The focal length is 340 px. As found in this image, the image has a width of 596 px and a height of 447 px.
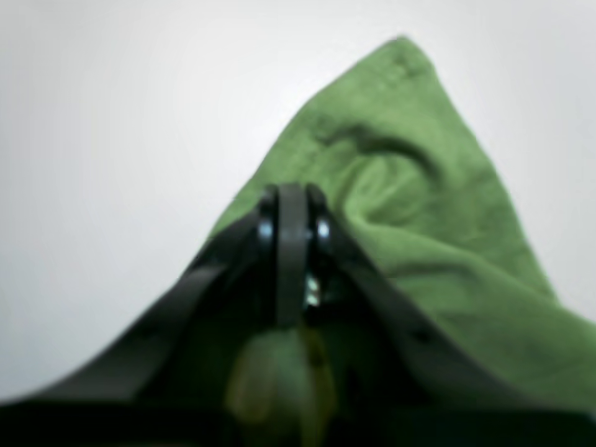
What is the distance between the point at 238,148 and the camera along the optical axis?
0.444ft

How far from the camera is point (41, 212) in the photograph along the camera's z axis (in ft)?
0.436

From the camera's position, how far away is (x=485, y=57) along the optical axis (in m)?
0.138

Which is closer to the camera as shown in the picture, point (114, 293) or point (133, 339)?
point (133, 339)

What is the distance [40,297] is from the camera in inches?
5.06

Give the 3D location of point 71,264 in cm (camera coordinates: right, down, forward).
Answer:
(-9.0, 1.6, 13.0)

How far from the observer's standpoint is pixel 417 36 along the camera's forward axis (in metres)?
0.140

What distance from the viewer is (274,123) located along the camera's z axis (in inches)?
5.37

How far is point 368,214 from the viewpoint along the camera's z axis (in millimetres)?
123

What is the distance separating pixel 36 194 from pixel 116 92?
5.3 centimetres

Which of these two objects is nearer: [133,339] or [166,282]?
[133,339]

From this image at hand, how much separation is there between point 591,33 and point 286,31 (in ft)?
0.401

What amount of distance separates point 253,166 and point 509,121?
0.333ft

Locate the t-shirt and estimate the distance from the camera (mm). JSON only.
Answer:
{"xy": [420, 205], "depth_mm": 125}

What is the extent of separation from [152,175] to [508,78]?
0.483ft

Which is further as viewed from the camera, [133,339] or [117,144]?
[117,144]

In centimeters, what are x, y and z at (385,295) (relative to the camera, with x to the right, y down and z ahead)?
(1.9, 1.6, 7.5)

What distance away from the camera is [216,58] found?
0.140 metres
